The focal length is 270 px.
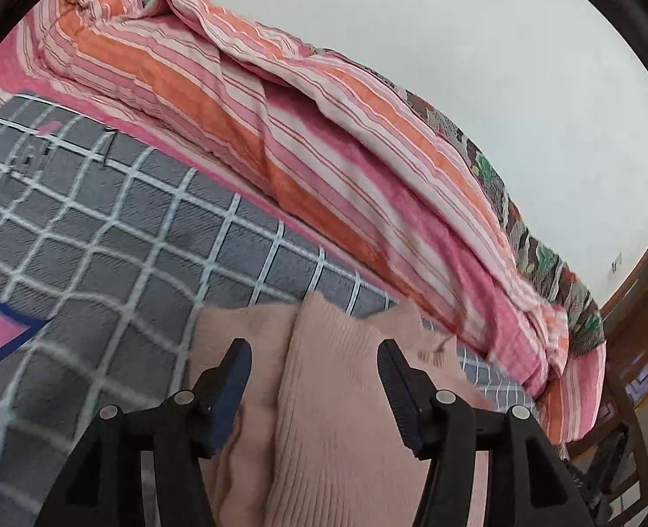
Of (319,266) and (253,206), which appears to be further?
(319,266)

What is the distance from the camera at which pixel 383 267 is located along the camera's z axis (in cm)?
32.1

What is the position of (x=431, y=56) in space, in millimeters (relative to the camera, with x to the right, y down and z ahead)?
(218, -418, 397)

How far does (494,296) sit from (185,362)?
39.3cm

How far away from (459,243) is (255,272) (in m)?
0.255

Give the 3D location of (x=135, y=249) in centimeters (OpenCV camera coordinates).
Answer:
(-12.1, -1.0, 14.5)

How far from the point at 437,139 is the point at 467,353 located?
0.998 ft

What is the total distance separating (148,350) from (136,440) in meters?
0.077

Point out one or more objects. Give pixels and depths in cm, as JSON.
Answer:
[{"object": "grey checked bed cover", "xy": [111, 242], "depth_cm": 13.5}]

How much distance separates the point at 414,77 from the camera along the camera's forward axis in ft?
1.378

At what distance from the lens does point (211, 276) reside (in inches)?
7.11

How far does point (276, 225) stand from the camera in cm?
21.3

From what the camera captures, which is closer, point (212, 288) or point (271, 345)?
point (271, 345)

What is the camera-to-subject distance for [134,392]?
0.321 feet

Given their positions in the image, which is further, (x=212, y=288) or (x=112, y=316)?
(x=212, y=288)

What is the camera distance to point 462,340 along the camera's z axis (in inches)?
14.79

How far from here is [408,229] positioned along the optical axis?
30.0cm

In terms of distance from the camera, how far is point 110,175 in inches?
5.77
